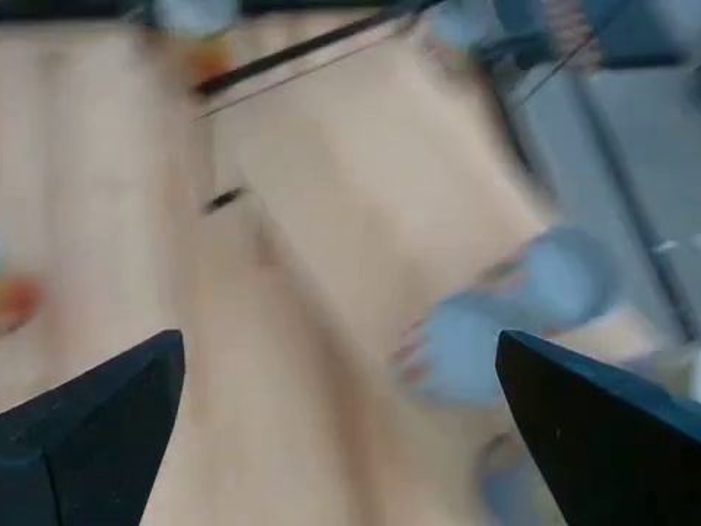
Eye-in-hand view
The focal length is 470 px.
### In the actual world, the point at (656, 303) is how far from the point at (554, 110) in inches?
approx. 28.9 inches

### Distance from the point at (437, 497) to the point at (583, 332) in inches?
approx. 7.9 inches

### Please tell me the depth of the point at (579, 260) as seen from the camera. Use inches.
approx. 12.4 inches

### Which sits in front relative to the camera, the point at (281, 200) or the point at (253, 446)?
the point at (281, 200)

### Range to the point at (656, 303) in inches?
approx. 62.5 inches

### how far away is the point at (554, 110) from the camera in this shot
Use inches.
approx. 69.7 inches

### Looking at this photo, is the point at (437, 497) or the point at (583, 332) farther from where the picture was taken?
the point at (437, 497)

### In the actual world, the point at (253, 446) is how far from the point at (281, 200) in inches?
approx. 8.8 inches

